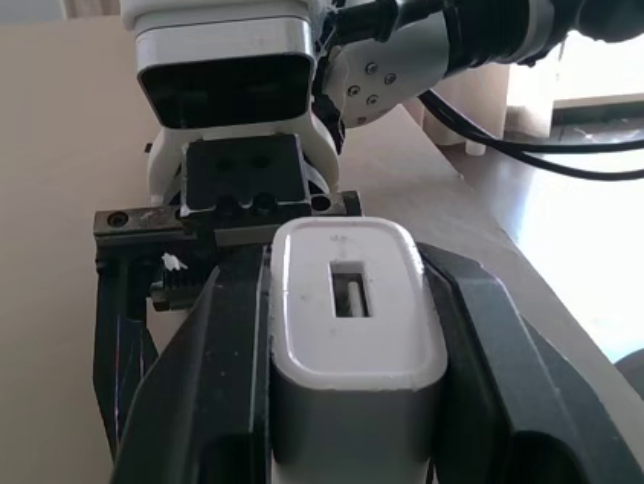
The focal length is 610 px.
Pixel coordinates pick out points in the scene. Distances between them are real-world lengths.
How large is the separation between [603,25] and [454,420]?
0.925 ft

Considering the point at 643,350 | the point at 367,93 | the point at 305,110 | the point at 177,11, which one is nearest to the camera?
the point at 177,11

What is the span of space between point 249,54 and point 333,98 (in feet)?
0.391

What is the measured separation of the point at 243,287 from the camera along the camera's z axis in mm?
81

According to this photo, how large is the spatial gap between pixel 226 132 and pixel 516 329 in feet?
0.422

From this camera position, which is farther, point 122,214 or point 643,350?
point 643,350

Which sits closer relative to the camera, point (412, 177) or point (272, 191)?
point (272, 191)

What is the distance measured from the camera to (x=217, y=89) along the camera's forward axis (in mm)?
154

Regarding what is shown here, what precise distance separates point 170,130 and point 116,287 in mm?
50

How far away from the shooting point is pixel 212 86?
151mm

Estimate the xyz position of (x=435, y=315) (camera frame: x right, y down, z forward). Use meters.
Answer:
(0.015, 0.010, 0.081)

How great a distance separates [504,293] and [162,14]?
0.334ft

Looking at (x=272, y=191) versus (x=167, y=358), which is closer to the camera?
(x=167, y=358)

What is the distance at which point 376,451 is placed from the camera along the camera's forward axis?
7.7 cm

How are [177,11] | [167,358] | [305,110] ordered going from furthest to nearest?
[305,110] > [177,11] > [167,358]

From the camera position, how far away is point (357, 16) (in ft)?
0.585

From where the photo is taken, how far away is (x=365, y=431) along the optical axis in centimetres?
7.5

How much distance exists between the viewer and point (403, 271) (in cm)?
8.8

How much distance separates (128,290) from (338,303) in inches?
4.28

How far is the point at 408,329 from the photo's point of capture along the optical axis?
0.078 meters

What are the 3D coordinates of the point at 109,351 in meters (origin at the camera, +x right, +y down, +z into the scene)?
(-0.061, 0.031, 0.168)

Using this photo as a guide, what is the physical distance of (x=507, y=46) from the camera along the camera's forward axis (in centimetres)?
28.7

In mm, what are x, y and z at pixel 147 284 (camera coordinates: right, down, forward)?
(-54, 13, 182)
